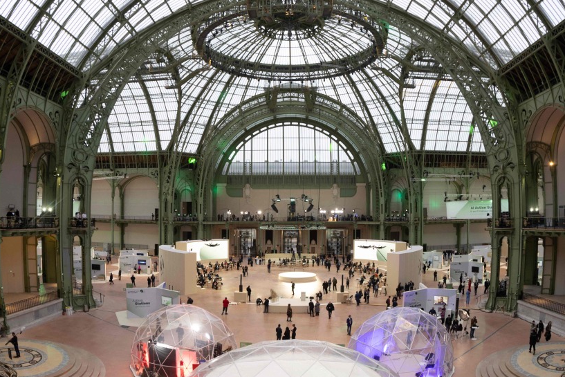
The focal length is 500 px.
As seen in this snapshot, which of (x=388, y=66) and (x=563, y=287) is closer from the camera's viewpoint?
(x=563, y=287)

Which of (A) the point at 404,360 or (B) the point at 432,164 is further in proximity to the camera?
(B) the point at 432,164

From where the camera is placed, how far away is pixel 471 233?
2589 inches

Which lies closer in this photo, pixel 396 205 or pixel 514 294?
pixel 514 294

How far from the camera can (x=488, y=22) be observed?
102 feet

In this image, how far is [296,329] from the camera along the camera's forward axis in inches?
1055

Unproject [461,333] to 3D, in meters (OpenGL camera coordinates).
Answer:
(9.27, -7.51, -26.48)

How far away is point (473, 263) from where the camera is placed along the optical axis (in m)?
42.2

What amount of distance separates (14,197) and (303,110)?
35709 mm

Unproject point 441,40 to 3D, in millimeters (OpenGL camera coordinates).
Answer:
(10050, 9390, -31380)

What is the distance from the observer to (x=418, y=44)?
41.1 m

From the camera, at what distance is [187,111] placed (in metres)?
55.3

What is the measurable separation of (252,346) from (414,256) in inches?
1055

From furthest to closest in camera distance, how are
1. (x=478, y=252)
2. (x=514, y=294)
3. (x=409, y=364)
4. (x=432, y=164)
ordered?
(x=432, y=164) → (x=478, y=252) → (x=514, y=294) → (x=409, y=364)

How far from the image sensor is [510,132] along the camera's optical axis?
31.4 m

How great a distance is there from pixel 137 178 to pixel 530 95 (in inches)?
1866

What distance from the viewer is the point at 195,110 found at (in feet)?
179

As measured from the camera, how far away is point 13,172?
32956 millimetres

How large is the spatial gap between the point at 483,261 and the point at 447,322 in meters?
19.5

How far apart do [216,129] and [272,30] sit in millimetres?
17401

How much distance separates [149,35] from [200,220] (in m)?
30.5

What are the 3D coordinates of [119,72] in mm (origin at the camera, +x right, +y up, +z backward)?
(-10630, 7606, -31705)

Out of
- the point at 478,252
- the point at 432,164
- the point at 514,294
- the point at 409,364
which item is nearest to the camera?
the point at 409,364
